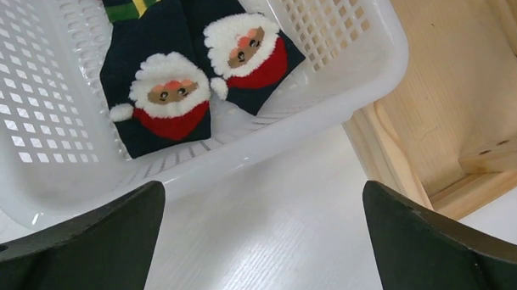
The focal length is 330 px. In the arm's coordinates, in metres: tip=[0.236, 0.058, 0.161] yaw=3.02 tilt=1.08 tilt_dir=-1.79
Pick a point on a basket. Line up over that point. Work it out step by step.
Basket: at (66, 164)
Where the gripper would land: (233, 200)
Offset right in the image ≈ -0.116 m
Offset up in the image ≈ 0.019 m
Image right, in the arm's axes = (cos(yaw), sin(yaw)) = (cos(3.02), sin(3.02)) = (-0.993, 0.121)
Image up, in the arm's axes = (-sin(yaw), cos(yaw)) = (-0.121, -0.993)
Move = offset right · image right + offset up · image up = -0.116 · (-0.993, 0.121) + 0.019 · (-0.121, -0.993) = (0.113, -0.033) m
Goal = tip + move = (0.236, 0.058) + (0.113, -0.033) = (0.349, 0.025) m
Length of the move = √(0.113² + (-0.033)²) = 0.118 m
Lined up before moving (within 0.02 m)? 0.118 ≥ 0.02, so no
